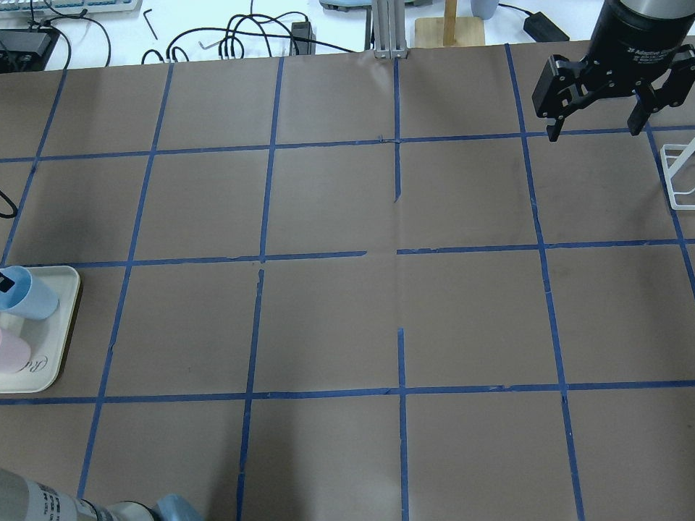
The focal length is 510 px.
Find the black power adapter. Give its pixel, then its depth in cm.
(538, 26), 116.2 cm
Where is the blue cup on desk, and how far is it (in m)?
(483, 9), 1.179 m
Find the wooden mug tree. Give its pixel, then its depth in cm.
(449, 30), 114.4 cm
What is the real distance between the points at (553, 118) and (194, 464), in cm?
69.0
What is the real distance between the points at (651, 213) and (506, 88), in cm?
37.0
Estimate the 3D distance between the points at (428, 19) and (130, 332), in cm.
94.6
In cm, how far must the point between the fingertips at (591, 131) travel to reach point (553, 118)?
6.4
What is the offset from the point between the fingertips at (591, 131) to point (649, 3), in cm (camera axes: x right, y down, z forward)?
-2.7, -5.4, -17.9
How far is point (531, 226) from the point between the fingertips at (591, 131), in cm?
33.2
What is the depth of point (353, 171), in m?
0.959
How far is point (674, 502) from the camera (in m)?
0.706
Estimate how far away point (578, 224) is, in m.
0.888
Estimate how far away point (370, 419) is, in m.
0.771
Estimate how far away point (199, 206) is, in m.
0.945
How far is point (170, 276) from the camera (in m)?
0.894
